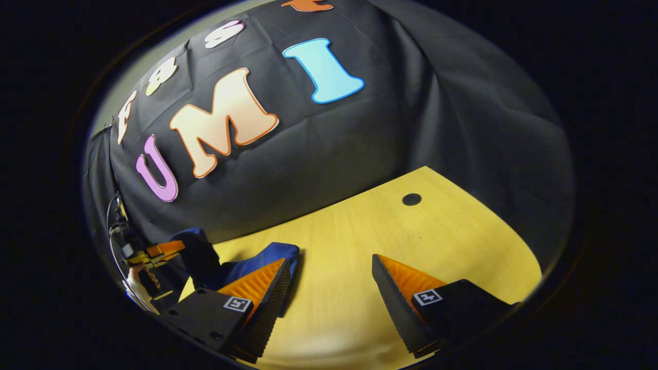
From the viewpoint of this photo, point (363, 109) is 46.8 cm away.
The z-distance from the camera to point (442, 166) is 59.3 cm.
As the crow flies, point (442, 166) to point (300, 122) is 60.7 cm.
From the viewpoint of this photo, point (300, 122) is 46.9 cm away.
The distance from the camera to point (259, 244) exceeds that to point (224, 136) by 12.0 cm.
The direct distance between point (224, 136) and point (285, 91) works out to 26.5 cm.
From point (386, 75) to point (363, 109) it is 19.0 cm.
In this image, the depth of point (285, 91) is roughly 42.3 cm.
